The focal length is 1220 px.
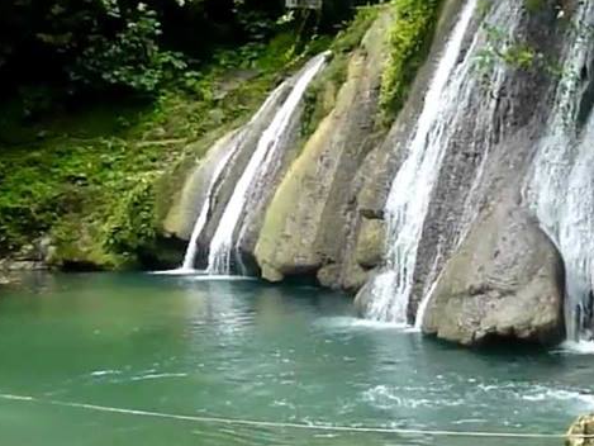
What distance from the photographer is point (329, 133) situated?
618 inches

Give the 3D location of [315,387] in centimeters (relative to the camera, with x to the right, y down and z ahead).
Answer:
(14, 118, 876)

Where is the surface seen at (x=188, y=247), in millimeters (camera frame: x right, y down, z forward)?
(-1594, 363, 18047)

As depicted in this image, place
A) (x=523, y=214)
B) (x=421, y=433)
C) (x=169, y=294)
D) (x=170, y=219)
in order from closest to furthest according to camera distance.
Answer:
1. (x=421, y=433)
2. (x=523, y=214)
3. (x=169, y=294)
4. (x=170, y=219)

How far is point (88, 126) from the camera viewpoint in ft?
71.4

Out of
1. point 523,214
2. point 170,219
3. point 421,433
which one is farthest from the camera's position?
point 170,219

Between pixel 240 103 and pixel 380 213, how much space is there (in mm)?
8119

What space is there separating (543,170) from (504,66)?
1286 millimetres

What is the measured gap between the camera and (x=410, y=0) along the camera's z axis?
14.7 meters

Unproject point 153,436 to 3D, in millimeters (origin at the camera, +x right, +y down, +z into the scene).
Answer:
(-870, 1300, 7486)

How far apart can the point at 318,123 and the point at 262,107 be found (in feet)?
8.86

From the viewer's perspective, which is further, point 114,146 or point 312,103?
point 114,146

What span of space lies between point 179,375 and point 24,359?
1.78 meters

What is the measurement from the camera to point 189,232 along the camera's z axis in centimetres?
1791

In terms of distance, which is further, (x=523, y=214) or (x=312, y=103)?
(x=312, y=103)

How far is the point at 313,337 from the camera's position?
1104 centimetres

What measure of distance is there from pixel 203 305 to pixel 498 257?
424 centimetres

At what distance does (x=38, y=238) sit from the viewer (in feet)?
62.6

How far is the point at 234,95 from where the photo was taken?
21408 millimetres

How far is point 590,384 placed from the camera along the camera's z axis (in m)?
8.40

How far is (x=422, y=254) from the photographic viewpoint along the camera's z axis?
12.0 meters

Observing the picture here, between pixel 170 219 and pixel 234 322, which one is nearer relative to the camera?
pixel 234 322

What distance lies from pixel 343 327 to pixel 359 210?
2.72 meters
